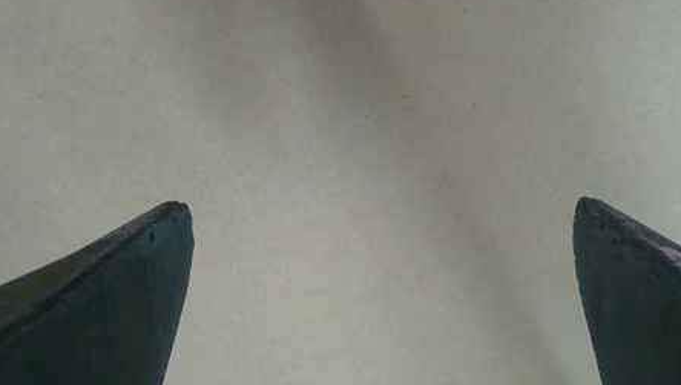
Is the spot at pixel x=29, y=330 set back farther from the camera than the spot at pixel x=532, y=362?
no
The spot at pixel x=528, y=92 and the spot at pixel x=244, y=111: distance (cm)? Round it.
around 10 cm
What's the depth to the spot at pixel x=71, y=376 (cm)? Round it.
around 10 cm
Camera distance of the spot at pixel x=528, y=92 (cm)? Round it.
around 23 cm
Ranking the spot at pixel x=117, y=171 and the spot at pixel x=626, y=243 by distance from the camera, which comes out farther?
the spot at pixel x=117, y=171
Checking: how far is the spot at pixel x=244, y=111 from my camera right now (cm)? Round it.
around 23 cm
